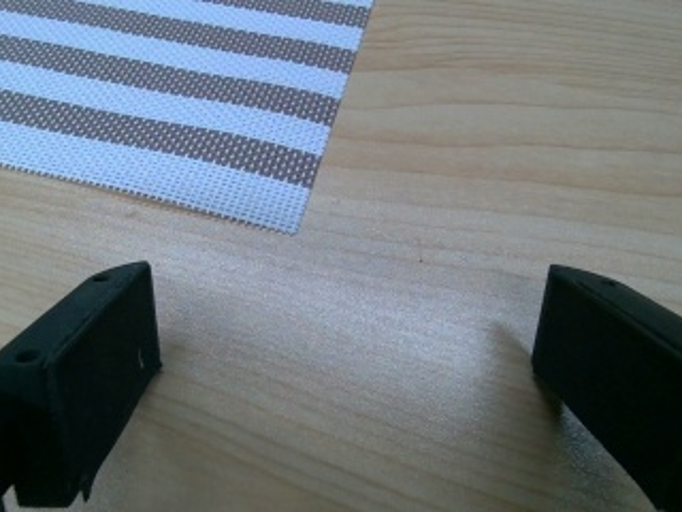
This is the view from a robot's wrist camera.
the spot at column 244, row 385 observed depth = 98mm.
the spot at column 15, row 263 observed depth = 107mm.
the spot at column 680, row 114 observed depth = 145mm.
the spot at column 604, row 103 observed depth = 146mm.
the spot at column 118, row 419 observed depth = 71mm.
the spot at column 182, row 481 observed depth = 88mm.
